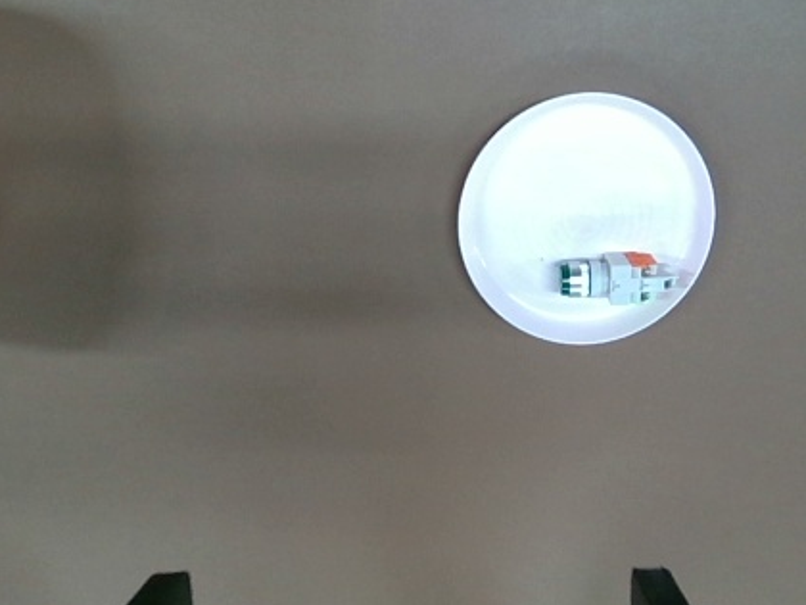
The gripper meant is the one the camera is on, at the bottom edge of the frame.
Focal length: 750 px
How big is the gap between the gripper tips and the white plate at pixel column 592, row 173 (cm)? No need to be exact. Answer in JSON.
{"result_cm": 42}
